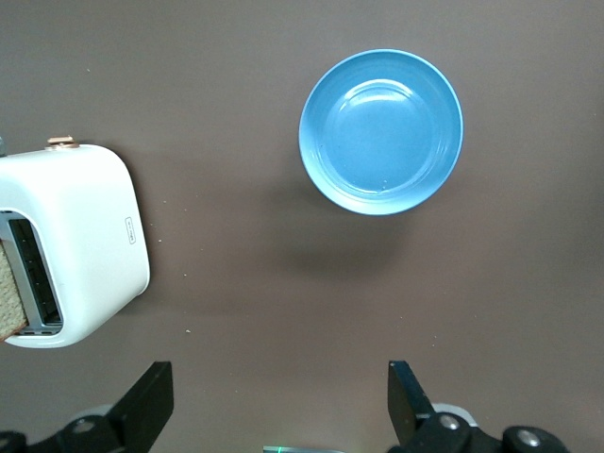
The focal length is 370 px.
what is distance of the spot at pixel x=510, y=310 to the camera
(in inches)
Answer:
Relative to the camera, the spot at pixel x=510, y=310 sits at a depth of 20.8 inches.
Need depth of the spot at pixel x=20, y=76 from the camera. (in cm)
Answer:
The camera is separated from the spot at pixel x=20, y=76 by 49.7 centimeters.
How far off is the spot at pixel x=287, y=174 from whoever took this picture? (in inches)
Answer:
In camera coordinates, the spot at pixel x=287, y=174 has a depth of 19.7 inches.
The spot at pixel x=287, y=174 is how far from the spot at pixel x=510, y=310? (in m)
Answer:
The spot at pixel x=510, y=310 and the spot at pixel x=287, y=174 sit about 0.376 meters from each other.
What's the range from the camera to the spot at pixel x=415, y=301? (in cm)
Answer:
Seen from the camera, the spot at pixel x=415, y=301 lies at a depth of 53.9 centimeters.
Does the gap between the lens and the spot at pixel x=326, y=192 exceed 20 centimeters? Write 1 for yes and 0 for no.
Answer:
1
